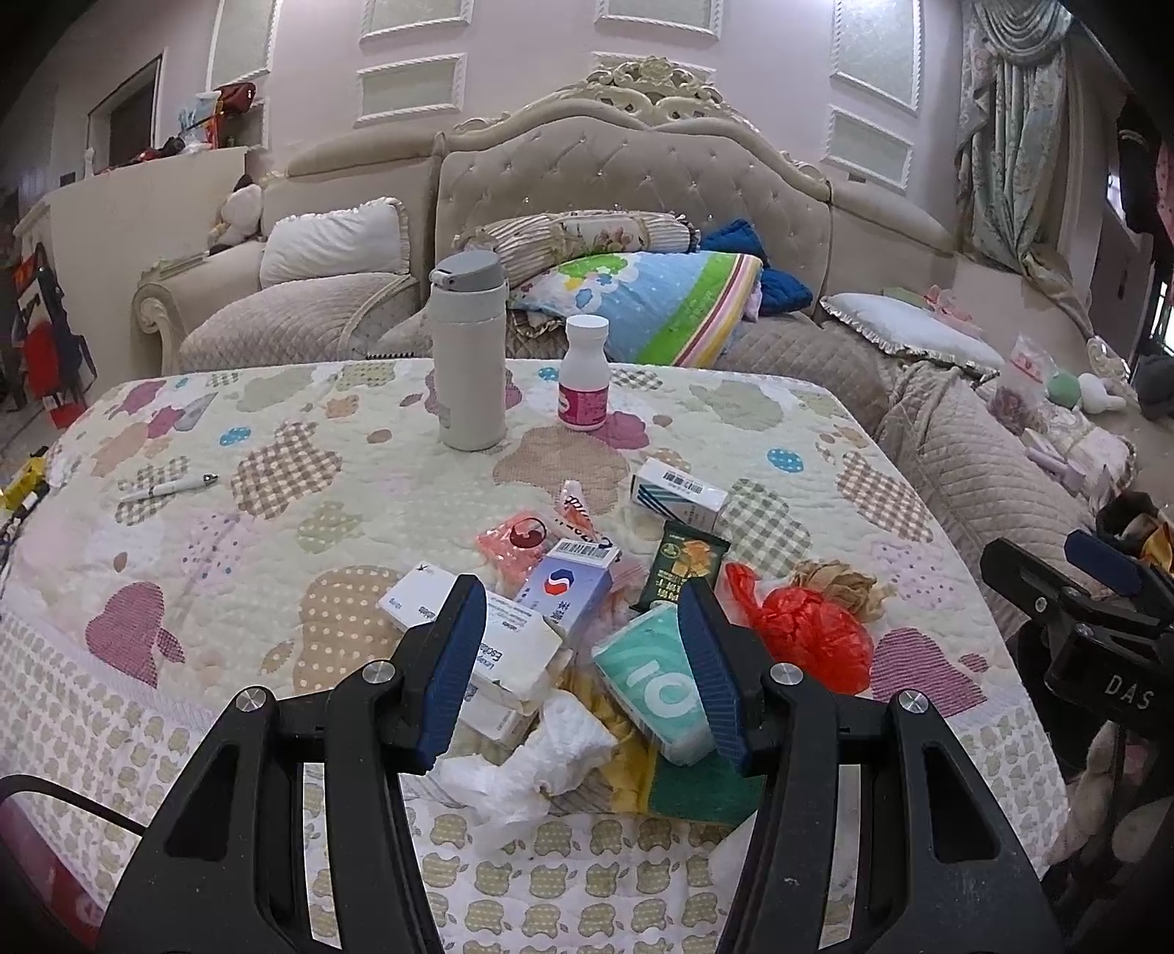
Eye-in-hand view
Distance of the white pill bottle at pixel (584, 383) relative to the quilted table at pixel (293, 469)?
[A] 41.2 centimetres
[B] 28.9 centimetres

B

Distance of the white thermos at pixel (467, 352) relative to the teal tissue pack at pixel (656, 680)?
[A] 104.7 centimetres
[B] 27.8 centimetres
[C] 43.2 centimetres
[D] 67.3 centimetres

B

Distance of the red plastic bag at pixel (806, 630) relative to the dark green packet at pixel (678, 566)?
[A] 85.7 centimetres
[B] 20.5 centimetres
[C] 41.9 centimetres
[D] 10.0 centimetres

D

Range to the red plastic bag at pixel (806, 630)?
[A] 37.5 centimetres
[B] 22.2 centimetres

B

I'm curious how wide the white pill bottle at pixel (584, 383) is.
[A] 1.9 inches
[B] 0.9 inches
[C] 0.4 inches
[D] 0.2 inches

A

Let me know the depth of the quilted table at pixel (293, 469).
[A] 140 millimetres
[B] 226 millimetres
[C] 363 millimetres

C

